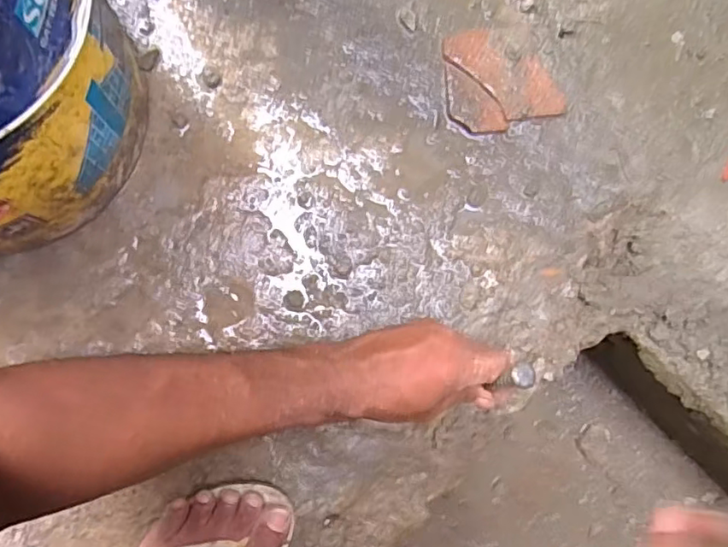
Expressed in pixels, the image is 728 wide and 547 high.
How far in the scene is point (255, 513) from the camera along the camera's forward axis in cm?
50.2

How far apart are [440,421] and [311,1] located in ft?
1.39

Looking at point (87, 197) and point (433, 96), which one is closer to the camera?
point (87, 197)

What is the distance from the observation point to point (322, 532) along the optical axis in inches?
21.86

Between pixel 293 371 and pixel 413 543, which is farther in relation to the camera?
pixel 413 543

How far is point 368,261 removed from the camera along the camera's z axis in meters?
0.55

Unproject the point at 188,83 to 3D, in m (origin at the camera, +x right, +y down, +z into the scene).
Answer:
(-0.163, -0.177, 0.543)

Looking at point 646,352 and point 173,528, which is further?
point 646,352

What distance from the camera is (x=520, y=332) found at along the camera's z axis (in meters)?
0.58

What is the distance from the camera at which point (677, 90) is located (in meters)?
0.58

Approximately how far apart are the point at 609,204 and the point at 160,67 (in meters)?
0.45

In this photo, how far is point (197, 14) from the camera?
0.55m

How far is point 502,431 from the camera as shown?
30.45 inches

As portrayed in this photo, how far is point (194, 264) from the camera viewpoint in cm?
53.2

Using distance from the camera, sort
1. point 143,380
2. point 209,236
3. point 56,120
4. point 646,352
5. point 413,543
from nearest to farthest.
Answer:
point 143,380
point 56,120
point 209,236
point 646,352
point 413,543

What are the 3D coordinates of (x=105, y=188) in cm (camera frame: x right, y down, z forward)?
(-22.2, -7.3, 50.4)

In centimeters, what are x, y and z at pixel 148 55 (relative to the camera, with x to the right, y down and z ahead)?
(-19.8, -20.0, 53.8)

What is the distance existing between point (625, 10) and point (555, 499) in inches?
23.98

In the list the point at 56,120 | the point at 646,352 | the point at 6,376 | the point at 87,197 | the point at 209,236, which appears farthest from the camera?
the point at 646,352

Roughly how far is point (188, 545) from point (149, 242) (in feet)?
0.87

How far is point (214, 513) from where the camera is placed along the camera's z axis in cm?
49.9

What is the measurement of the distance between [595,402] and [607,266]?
29.0 centimetres

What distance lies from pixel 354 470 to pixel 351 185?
0.27m
